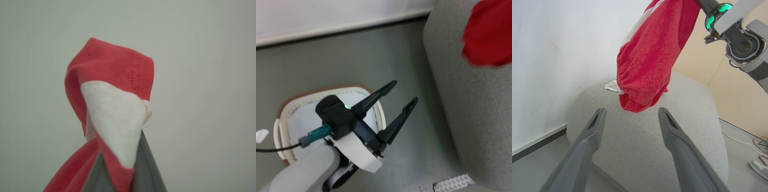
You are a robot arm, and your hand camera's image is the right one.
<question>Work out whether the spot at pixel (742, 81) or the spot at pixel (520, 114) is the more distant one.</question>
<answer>The spot at pixel (742, 81).</answer>
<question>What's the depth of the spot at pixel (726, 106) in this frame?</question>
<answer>Around 1527 mm.</answer>
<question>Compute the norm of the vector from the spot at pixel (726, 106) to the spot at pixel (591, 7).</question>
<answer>Around 1626 mm.</answer>
